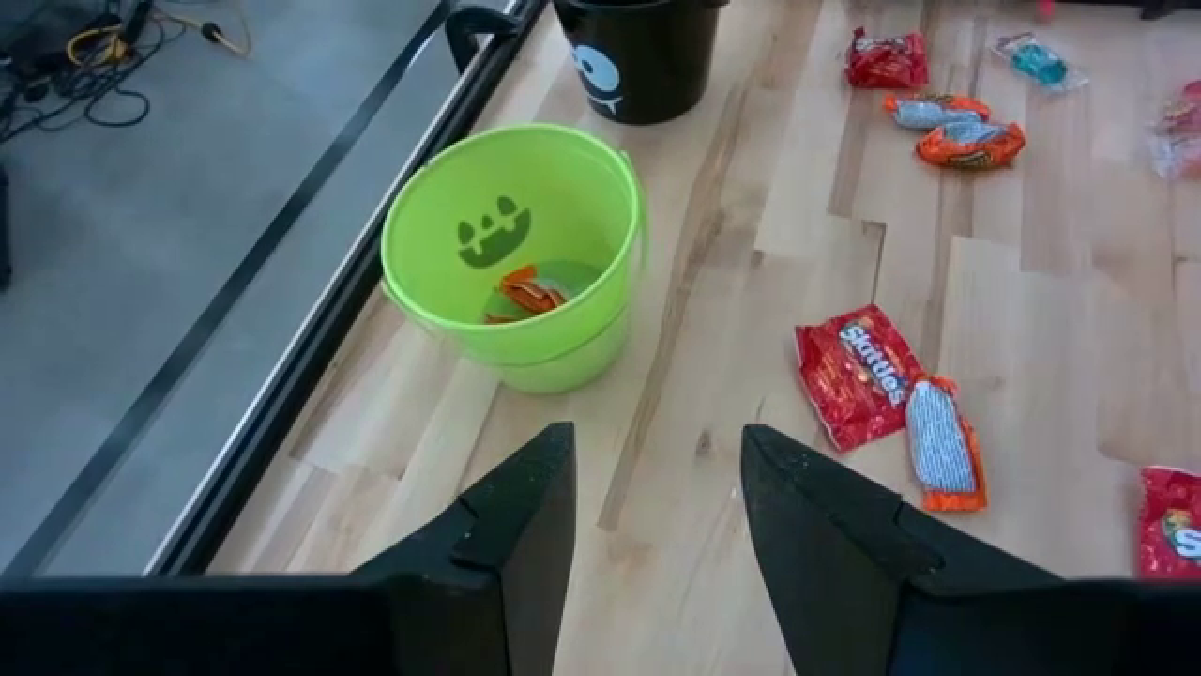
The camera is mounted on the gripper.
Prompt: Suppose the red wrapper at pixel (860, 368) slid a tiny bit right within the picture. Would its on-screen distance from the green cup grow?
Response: yes

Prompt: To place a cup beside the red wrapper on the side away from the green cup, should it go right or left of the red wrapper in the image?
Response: right

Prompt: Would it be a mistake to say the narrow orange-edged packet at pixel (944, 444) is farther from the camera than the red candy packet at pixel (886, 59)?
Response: yes

